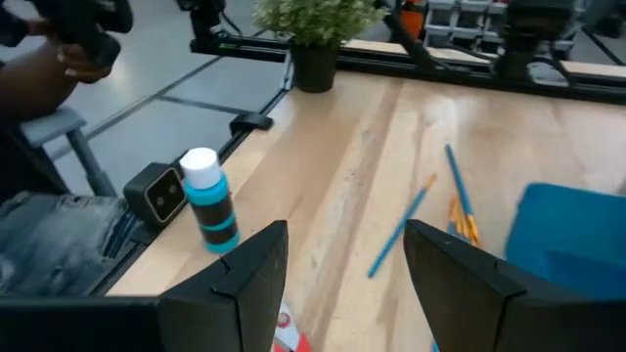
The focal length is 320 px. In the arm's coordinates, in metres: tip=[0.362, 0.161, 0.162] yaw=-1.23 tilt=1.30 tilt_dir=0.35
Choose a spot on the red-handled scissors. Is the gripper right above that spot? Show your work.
Red-handled scissors: at (290, 329)
Where the gripper would land: below the image
Offset right in the image ~ -0.034 m
Offset up in the image ~ 0.045 m
Image right, in the arm's axes = (cos(yaw), sin(yaw)) = (cos(-1.23), sin(-1.23)) = (0.334, -0.942)
Image up, in the arm's axes = (-sin(yaw), cos(yaw)) = (0.942, 0.334)
Move = offset right * image right + offset up * image up = -0.034 * (0.334, -0.942) + 0.045 * (0.942, 0.334) = (0.031, 0.047) m
Goal = tip + move = (0.362, 0.161) + (0.031, 0.047) = (0.393, 0.208) m
Distance to move = sqrt(0.031**2 + 0.047**2) = 0.056 m
Lined up (within 0.02 m)? 0.056 >= 0.02, so no
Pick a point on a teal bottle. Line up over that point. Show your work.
Teal bottle: at (208, 199)
Where the gripper would land: below the image
Offset right in the image ~ -0.097 m
Offset up in the image ~ 0.113 m
Image right, in the arm's axes = (cos(yaw), sin(yaw)) = (cos(-1.23), sin(-1.23)) = (0.334, -0.942)
Image up, in the arm's axes = (-sin(yaw), cos(yaw)) = (0.942, 0.334)
Move = offset right * image right + offset up * image up = -0.097 * (0.334, -0.942) + 0.113 * (0.942, 0.334) = (0.074, 0.129) m
Goal = tip + move = (0.362, 0.161) + (0.074, 0.129) = (0.436, 0.290) m
Distance to move = sqrt(0.074**2 + 0.129**2) = 0.149 m
Already lined up (within 0.02 m)? 0.149 >= 0.02, so no
